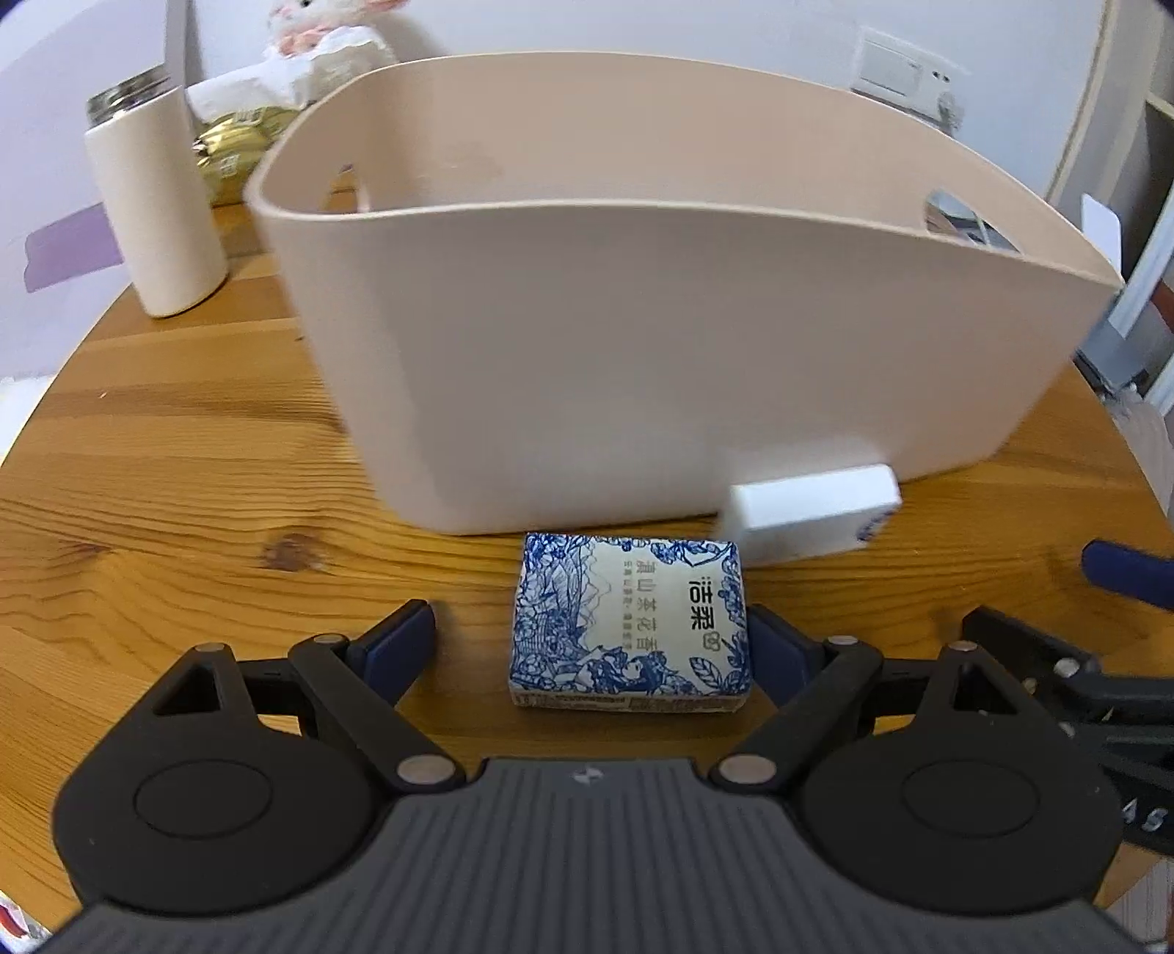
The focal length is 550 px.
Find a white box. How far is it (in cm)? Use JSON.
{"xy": [810, 514], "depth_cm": 15.5}
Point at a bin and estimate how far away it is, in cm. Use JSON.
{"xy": [659, 330], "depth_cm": 10.4}
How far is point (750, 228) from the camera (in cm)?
8.5
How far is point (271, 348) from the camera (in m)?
0.23
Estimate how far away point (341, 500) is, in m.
0.18
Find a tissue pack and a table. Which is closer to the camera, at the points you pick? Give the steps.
Tissue pack: at (629, 623), depth ≈ 13.4 cm
Table: at (182, 514), depth ≈ 17.2 cm
Depths: 13.4 < 17.2
Closer to the camera: tissue pack
